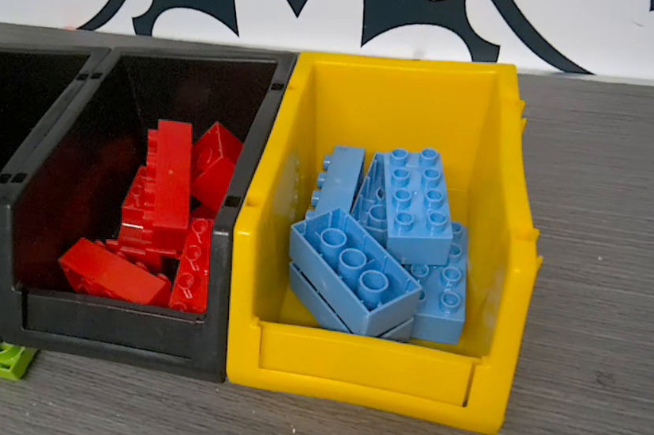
Compared with the blue brick at pixel 353,271, is the yellow container at pixel 369,103 the object that calls for a wider grip from the robot hand? yes
Rotate the picture 90 degrees clockwise: which edge, bottom or top, is the red lego at pixel 215,156 now closer to? top
If you cut the photo vertically between the red lego at pixel 215,156 and the blue brick at pixel 353,271, would the blue brick at pixel 353,271 be on the right-hand piece? yes
Holding which one near the lens would let the robot see less of the scene, the yellow container at pixel 369,103 or the blue brick at pixel 353,271? the yellow container
